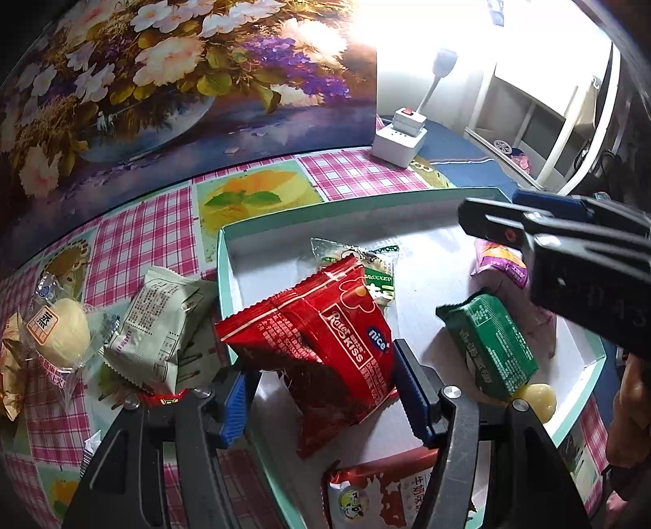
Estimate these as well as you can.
- distance from the point at (466, 241) to the point at (244, 441) (metres): 0.238
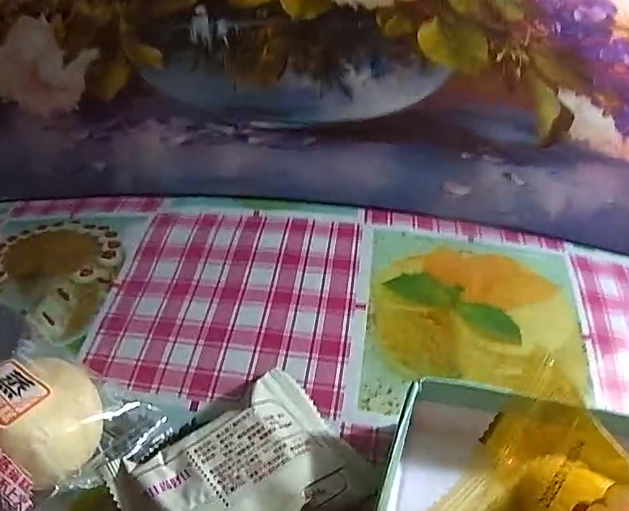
- distance from the point at (329, 331) to the point at (539, 181) (metres): 0.151
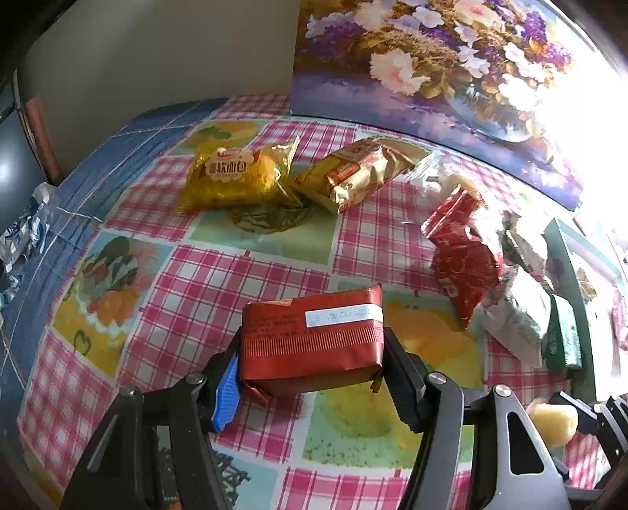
- distance from the point at (429, 237) to the point at (317, 322) (metres): 0.080
